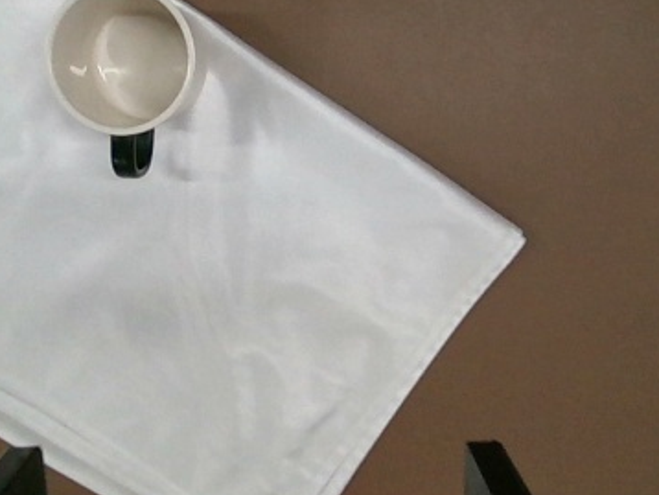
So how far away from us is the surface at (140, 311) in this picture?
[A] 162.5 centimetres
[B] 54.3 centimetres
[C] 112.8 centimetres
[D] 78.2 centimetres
B

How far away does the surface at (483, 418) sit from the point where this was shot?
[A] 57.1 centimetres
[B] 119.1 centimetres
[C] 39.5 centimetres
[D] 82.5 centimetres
A

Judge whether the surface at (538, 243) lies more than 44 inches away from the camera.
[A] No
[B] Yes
A

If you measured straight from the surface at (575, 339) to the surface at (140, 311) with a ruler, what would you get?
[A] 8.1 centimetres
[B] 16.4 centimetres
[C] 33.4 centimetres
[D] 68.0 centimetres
C

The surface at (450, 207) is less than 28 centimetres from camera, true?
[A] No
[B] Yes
A

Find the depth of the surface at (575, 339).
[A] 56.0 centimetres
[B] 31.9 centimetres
A

